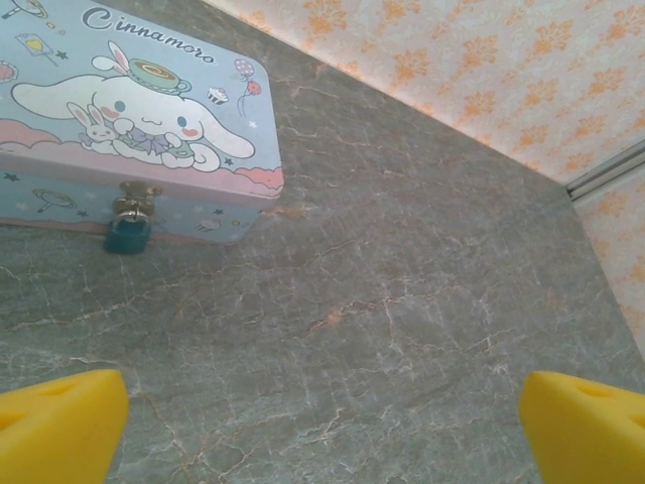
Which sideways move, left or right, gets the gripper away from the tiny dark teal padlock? right
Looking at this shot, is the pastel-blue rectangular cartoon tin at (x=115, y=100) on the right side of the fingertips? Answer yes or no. no
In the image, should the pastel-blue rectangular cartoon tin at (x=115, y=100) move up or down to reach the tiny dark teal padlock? down
